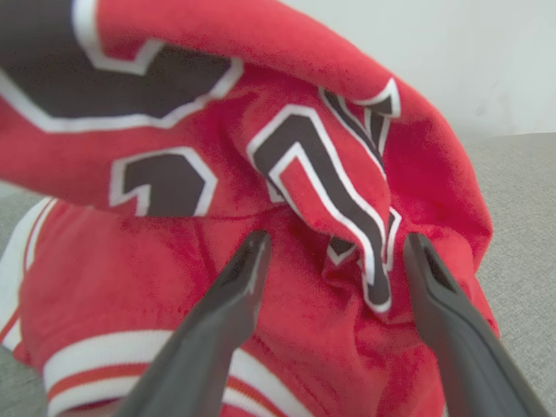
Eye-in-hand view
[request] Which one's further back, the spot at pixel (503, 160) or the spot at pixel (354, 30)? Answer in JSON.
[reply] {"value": "spot at pixel (354, 30)"}
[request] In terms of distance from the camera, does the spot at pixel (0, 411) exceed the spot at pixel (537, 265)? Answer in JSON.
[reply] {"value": false}
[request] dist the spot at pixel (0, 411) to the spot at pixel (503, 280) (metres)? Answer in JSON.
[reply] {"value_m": 0.243}
